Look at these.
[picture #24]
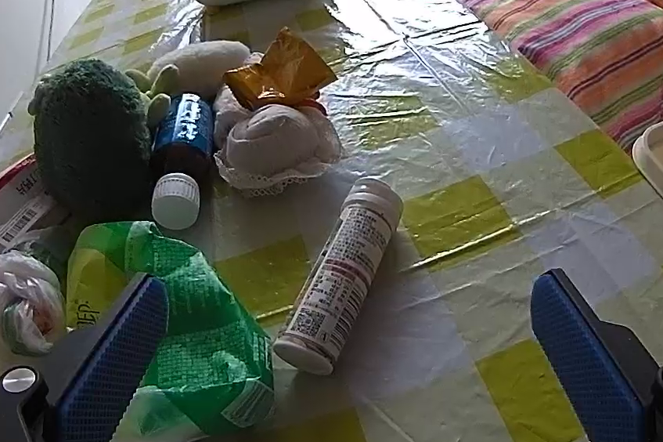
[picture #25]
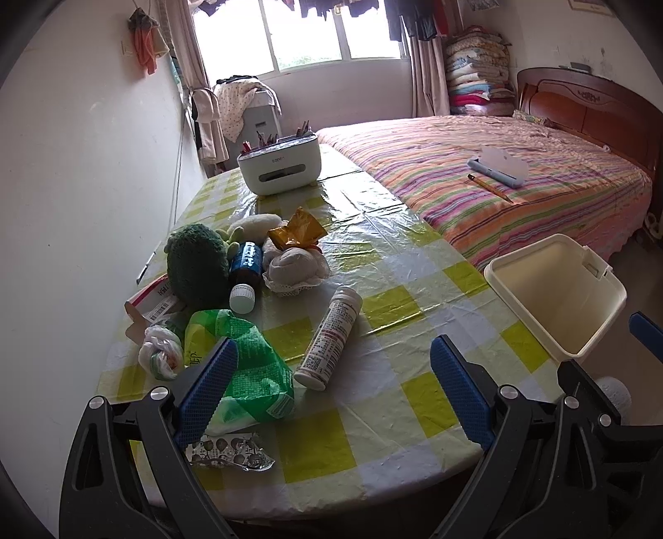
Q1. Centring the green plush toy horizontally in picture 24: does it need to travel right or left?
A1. Right

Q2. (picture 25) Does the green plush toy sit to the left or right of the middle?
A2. Left

